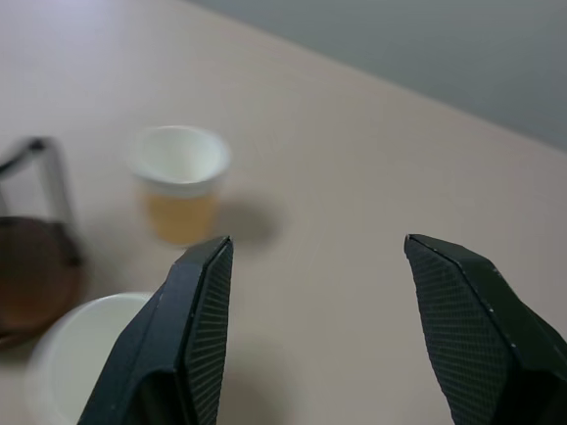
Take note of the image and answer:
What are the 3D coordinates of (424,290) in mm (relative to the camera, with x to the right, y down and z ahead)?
(34, 19, 92)

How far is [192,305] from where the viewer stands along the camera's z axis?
68mm

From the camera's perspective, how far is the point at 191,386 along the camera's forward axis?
0.202 feet

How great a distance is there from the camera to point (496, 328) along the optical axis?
0.06 metres

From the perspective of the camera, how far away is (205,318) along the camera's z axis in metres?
0.07

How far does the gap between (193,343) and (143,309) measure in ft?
0.04

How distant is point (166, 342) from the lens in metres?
0.06

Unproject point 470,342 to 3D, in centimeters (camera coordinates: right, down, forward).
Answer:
(3.4, 2.4, 7.1)

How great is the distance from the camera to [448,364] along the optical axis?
0.259 feet

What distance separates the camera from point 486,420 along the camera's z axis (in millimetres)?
66

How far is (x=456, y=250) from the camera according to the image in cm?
8.5

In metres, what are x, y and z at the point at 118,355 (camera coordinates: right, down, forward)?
(-0.027, 0.023, 0.062)

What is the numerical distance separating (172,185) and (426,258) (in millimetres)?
223

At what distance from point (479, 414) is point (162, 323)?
0.06 m

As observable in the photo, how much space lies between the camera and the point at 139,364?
0.06m

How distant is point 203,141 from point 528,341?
290 millimetres

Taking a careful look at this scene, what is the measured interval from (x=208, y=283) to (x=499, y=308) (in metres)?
0.05
